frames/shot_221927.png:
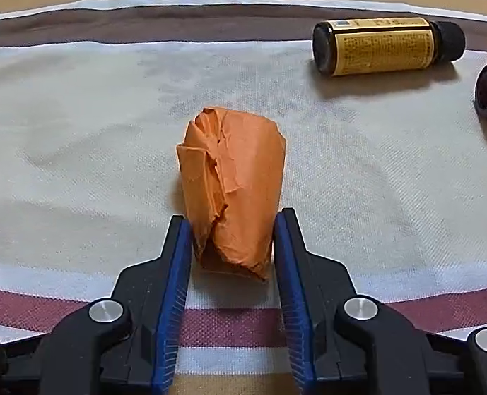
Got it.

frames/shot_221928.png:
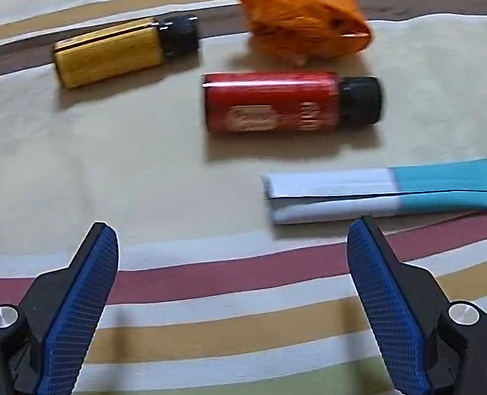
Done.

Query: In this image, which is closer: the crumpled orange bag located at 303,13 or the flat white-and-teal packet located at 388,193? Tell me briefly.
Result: That would be the flat white-and-teal packet.
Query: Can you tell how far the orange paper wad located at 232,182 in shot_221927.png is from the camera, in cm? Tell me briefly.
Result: 12.0 cm from the camera.
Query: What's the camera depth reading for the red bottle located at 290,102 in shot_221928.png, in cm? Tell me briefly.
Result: Roughly 15.7 cm from the viewpoint.
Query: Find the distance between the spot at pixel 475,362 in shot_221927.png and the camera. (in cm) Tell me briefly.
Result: 6.6 cm.
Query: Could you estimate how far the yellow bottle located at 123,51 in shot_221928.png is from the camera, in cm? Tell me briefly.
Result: The depth is 18.5 cm.
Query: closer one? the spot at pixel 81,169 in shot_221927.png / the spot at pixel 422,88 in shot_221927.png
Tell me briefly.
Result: Closer: the spot at pixel 81,169 in shot_221927.png
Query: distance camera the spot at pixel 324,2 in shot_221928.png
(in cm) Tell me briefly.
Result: It's about 17.5 cm away.
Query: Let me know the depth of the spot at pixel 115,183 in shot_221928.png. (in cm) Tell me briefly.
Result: Estimated at 16.4 cm.
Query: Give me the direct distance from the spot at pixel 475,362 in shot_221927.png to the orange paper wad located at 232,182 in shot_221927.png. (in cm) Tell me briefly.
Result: Looks like 7.8 cm.
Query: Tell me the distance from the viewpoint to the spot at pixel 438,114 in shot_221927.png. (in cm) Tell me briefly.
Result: Close to 16.9 cm.
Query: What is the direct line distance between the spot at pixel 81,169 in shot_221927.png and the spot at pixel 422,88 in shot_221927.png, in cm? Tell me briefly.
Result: Roughly 14.6 cm.
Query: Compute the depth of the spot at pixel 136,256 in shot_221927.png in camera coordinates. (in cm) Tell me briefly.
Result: Maybe 13.3 cm.
